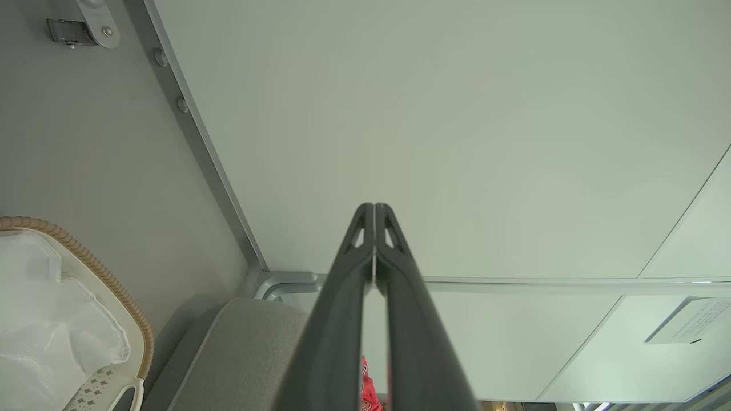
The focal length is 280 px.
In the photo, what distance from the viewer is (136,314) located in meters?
0.372

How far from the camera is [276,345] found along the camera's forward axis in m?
0.563

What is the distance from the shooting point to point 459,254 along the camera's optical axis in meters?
0.785

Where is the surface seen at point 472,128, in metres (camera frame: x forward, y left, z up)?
(0.563, -0.215, 0.135)

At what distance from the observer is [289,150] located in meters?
0.634

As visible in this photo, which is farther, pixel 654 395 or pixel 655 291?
pixel 654 395

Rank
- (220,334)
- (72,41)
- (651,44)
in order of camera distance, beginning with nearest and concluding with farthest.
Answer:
(72,41), (651,44), (220,334)

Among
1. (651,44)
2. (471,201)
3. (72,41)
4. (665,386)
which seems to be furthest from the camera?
(665,386)

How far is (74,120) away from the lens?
0.417m

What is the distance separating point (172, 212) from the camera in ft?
2.027

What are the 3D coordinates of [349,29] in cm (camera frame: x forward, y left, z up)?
(48.0, 2.8, 28.7)

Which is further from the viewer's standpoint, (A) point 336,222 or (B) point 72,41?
(A) point 336,222

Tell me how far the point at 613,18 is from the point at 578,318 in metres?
0.903

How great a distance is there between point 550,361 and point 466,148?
3.446 feet

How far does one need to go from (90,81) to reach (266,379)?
0.602m

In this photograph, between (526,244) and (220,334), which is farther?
(526,244)

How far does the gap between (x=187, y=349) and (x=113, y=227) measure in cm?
29.3

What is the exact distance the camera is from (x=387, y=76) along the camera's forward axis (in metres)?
0.520

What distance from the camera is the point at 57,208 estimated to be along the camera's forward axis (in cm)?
39.3

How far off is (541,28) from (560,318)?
90.4cm

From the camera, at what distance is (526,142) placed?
567 millimetres

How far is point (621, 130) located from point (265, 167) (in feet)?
2.481

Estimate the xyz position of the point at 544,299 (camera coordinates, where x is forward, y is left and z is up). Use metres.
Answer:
(0.859, -0.561, -0.327)
